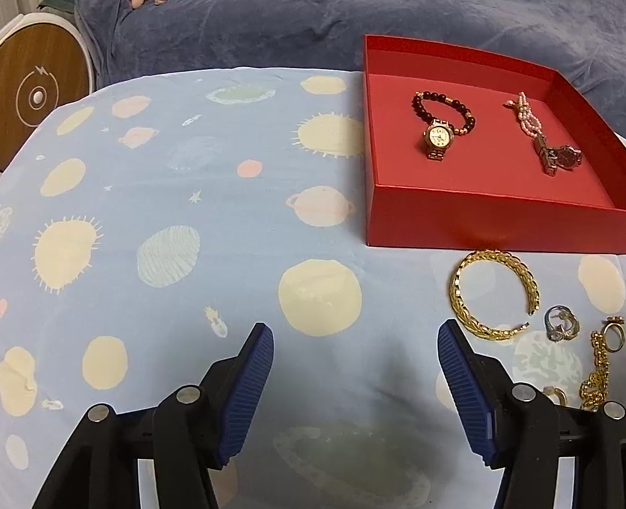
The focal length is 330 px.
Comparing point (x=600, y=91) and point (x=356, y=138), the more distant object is point (x=600, y=91).
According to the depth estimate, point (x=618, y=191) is 0.197m from the camera.
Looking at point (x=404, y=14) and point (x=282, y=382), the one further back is point (x=404, y=14).
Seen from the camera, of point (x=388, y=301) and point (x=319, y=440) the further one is point (x=388, y=301).
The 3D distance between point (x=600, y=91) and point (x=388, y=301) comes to 0.904m.
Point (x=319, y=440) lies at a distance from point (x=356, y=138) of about 0.218m.
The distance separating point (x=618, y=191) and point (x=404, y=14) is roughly 0.643m.
